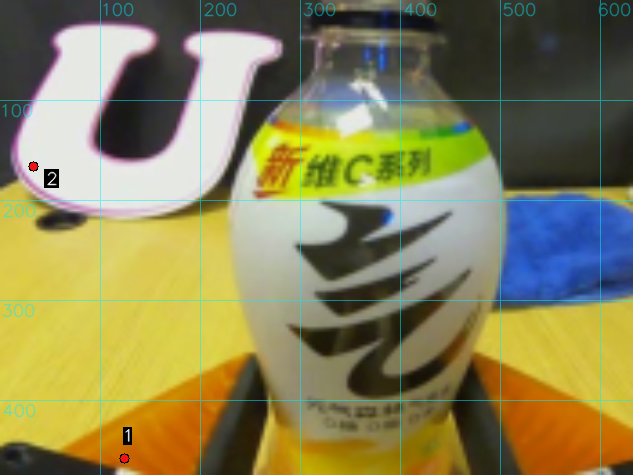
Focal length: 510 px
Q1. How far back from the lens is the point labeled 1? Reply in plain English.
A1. The point labeled 1 appears at a camera distance of 0.096 meters.

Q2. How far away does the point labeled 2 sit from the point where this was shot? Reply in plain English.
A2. The distance from the camera to the point labeled 2 is 0.479 meters.

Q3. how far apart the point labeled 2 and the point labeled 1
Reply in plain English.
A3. As the crow flies, the point labeled 2 to the point labeled 1 is 0.488 meters.

